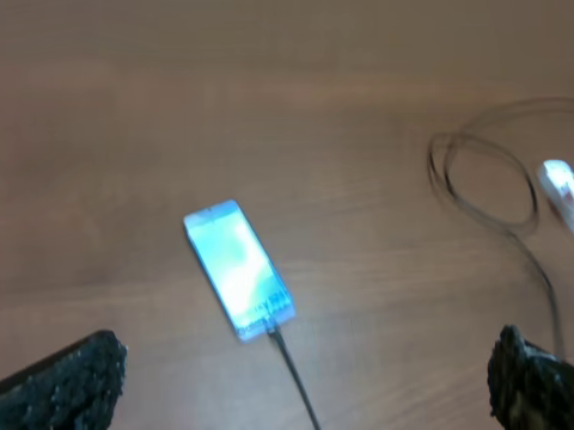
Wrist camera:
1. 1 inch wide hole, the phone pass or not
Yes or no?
no
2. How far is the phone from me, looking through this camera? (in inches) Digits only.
18.2
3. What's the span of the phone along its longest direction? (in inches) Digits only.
6.9
